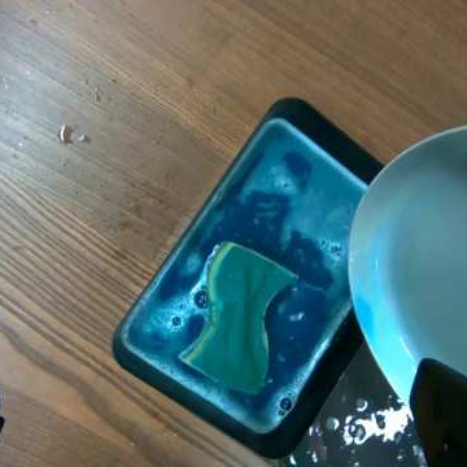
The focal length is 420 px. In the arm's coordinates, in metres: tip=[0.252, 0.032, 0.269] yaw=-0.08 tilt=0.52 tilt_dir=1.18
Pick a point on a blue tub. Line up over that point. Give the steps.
Blue tub: at (177, 279)
Going straight down, the gripper lands at: (147, 283)
Offset right in the image ≈ 0.026 m
Offset up in the image ≈ 0.004 m
Image right, in the arm's axes = (cos(yaw), sin(yaw)) = (cos(-0.08), sin(-0.08)) = (0.997, -0.080)
Image up, in the arm's axes = (-sin(yaw), cos(yaw)) = (0.080, 0.997)
Move = offset right * image right + offset up * image up = 0.026 * (0.997, -0.080) + 0.004 * (0.080, 0.997) = (0.026, 0.002) m
Target = tip + move = (0.252, 0.032) + (0.026, 0.002) = (0.278, 0.034) m
Length of the move = sqrt(0.026^2 + 0.002^2) = 0.026 m
Already lined up (within 0.02 m)? 0.026 >= 0.02, so no
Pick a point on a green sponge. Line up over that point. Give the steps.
Green sponge: at (239, 318)
Going straight down, the gripper lands at: (147, 283)
Offset right in the image ≈ 0.081 m
Offset up in the image ≈ -0.031 m
Image right, in the arm's axes = (cos(yaw), sin(yaw)) = (cos(-0.08), sin(-0.08)) = (0.997, -0.080)
Image up, in the arm's axes = (-sin(yaw), cos(yaw)) = (0.080, 0.997)
Move = offset right * image right + offset up * image up = 0.081 * (0.997, -0.080) + (-0.031) * (0.080, 0.997) = (0.078, -0.037) m
Target = tip + move = (0.252, 0.032) + (0.078, -0.037) = (0.330, -0.005) m
Length of the move = sqrt(0.078^2 + (-0.037)^2) = 0.086 m
Already lined up (within 0.02 m)? 0.086 >= 0.02, so no
